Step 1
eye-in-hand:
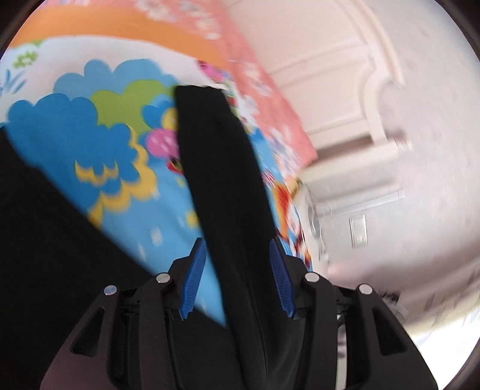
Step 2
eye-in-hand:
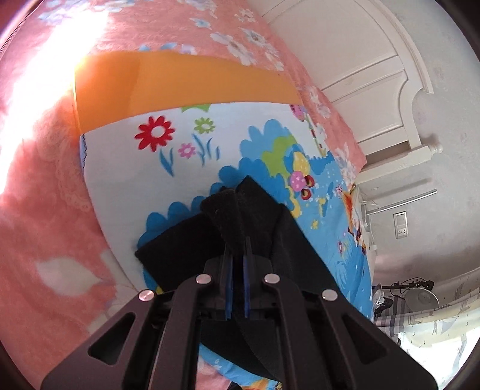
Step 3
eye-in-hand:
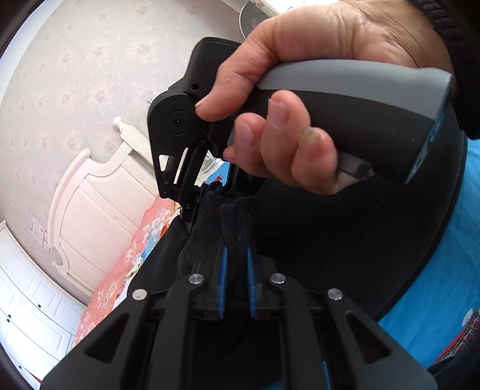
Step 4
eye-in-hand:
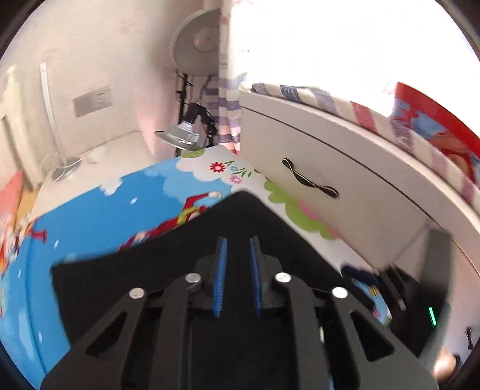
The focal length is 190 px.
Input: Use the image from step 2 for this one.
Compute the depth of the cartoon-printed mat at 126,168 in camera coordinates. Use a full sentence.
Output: Seen from the camera, the cartoon-printed mat at 126,168 lies at a depth of 145 mm.
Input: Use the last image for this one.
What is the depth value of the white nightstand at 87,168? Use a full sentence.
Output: The white nightstand at 87,168 appears at a camera distance of 488 mm.
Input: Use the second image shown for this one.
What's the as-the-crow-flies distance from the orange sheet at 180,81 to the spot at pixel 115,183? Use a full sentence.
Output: The distance from the orange sheet at 180,81 to the spot at pixel 115,183 is 162 mm.
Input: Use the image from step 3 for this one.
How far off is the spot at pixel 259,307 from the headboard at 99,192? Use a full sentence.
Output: The headboard at 99,192 and the spot at pixel 259,307 are 1167 mm apart.
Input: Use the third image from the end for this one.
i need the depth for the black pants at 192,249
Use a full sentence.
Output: From the lens, the black pants at 192,249 is about 152 mm away.
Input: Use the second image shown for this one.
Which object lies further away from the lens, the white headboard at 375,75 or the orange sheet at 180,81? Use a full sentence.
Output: Comparing the orange sheet at 180,81 and the white headboard at 375,75, the more distant object is the white headboard.
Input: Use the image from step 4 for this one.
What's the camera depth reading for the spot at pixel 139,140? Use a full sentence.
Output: From the lens, the spot at pixel 139,140 is about 634 mm away.
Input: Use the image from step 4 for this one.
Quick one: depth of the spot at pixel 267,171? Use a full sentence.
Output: The distance from the camera to the spot at pixel 267,171 is 406 mm.
